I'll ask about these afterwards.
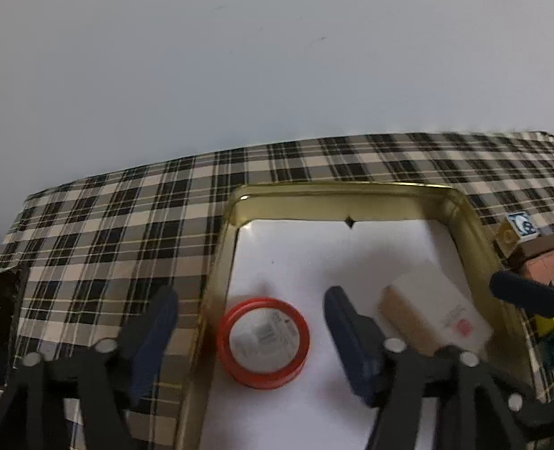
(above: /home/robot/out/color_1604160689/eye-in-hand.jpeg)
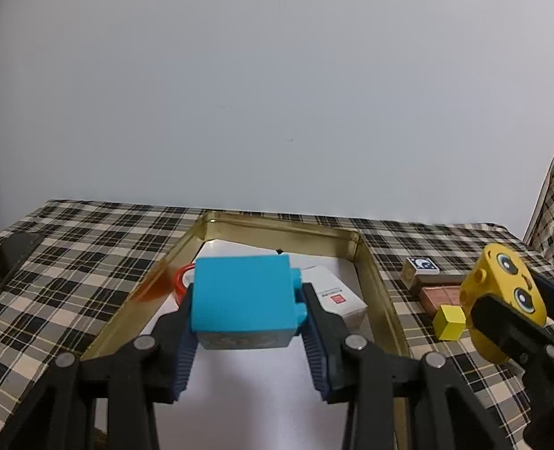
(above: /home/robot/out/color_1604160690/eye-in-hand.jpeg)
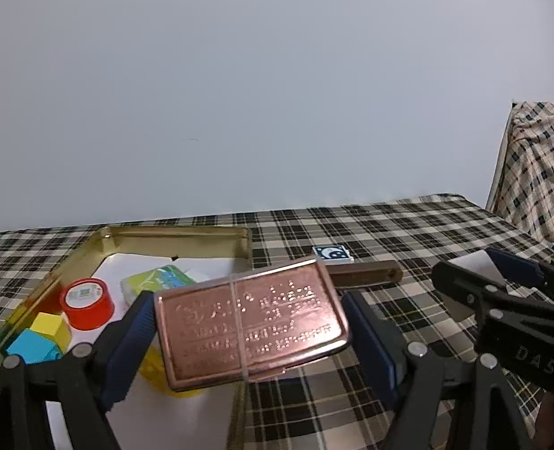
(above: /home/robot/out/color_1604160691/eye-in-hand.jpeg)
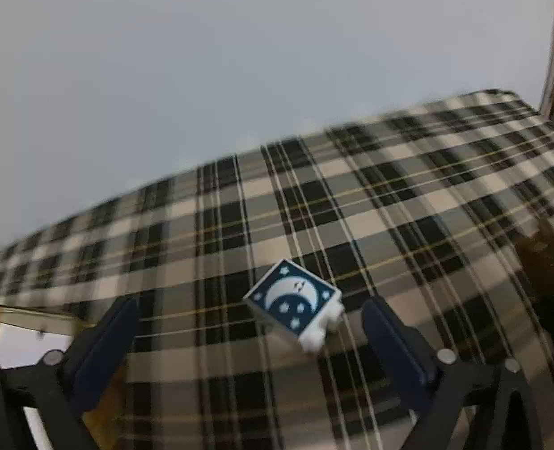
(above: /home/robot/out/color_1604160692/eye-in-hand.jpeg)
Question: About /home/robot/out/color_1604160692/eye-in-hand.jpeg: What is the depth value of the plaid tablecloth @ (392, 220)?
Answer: 18.7 centimetres.

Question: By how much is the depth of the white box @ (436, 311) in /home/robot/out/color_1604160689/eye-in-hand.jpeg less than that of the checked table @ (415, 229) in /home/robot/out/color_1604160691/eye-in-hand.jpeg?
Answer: 28.8 centimetres.

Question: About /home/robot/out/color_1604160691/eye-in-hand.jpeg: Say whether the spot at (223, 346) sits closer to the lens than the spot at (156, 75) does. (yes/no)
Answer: Yes.

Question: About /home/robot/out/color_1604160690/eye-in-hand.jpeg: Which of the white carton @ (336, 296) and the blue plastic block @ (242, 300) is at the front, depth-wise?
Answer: The blue plastic block.

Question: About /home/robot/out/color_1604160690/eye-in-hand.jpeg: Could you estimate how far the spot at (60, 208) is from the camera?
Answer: 42.3 centimetres.

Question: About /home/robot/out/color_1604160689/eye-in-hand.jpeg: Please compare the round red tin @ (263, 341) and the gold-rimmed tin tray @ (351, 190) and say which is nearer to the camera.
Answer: The round red tin.

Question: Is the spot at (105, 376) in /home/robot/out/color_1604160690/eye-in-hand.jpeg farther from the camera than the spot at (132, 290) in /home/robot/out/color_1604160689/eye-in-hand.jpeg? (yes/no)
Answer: No.

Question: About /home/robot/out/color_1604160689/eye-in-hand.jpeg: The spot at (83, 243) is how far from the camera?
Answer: 25.5 centimetres.

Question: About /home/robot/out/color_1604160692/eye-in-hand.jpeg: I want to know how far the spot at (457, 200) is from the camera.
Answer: 18.6 centimetres.

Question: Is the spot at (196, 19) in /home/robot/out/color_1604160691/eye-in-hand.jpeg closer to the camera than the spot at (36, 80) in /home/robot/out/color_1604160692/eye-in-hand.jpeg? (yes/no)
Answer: No.

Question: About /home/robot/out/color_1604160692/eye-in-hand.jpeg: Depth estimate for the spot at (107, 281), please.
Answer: 19.7 centimetres.

